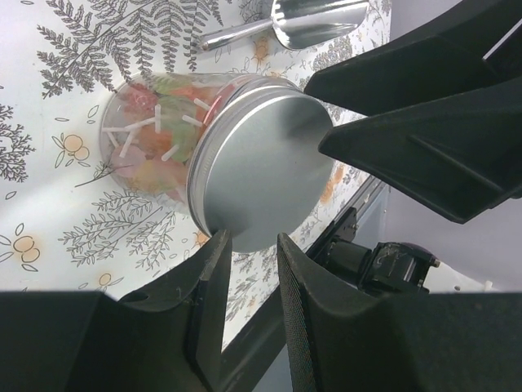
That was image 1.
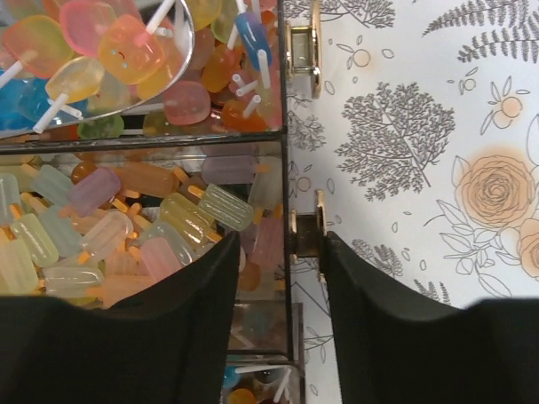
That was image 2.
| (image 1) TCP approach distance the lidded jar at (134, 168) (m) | 0.050 |
